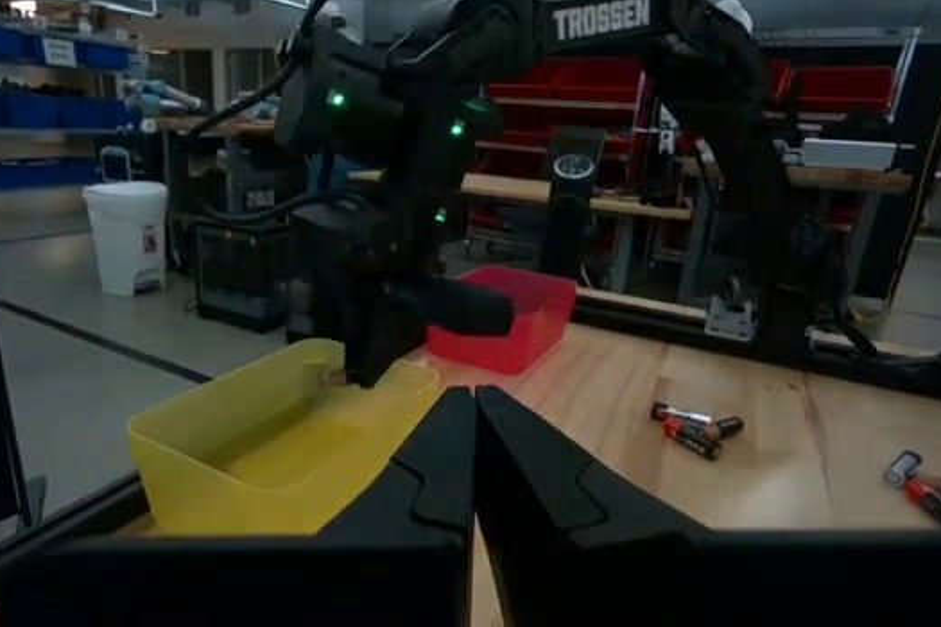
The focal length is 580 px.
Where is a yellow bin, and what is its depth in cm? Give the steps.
Position in the image: (260, 450)
Edges: (151, 507), (437, 378)
Size in the image = sqrt((437 - 151)**2 + (507 - 378)**2) = 314 px
Actual size ~ 21.3 cm
Distance from the camera = focal length * actual size / size in the image = 580 * 21.3 / 314 = 39.3 cm
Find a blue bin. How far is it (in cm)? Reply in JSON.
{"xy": [29, 108], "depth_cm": 444.4}
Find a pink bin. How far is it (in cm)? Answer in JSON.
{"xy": [527, 343], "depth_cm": 58.3}
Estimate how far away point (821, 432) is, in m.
0.52
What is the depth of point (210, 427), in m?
0.39
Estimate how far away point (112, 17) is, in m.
5.03
